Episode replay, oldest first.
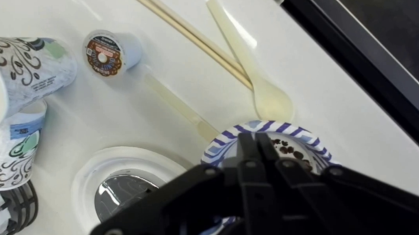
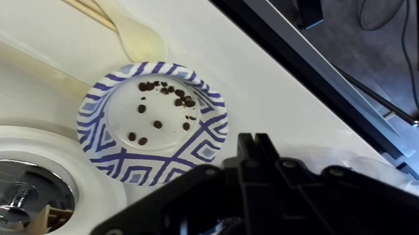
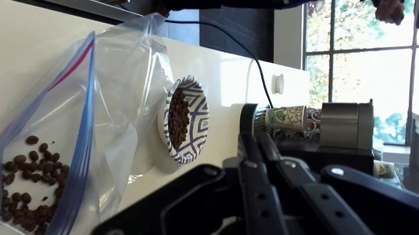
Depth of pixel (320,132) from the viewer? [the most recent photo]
Roughly 82 cm

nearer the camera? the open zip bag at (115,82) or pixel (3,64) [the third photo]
Pixel (3,64)

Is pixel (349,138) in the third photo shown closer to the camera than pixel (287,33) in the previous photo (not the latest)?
No

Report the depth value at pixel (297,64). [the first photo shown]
Roughly 28 cm

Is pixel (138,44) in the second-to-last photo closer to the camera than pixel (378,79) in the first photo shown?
Yes

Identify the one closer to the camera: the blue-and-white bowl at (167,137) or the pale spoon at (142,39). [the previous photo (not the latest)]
The pale spoon

